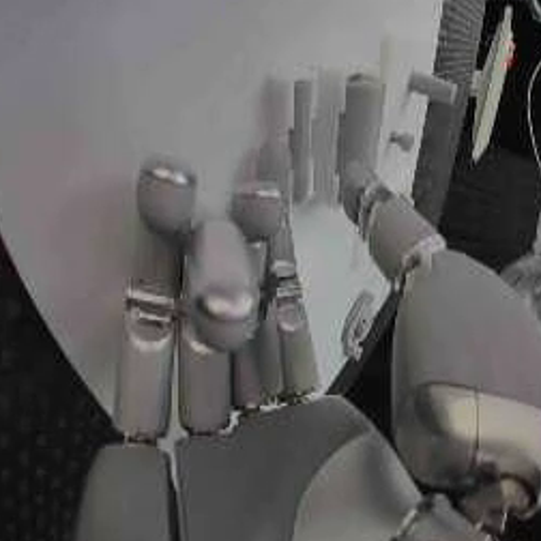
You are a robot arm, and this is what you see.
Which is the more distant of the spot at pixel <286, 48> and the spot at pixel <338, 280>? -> The spot at pixel <338, 280>
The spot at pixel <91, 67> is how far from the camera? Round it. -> 7cm
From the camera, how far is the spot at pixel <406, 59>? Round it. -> 20cm
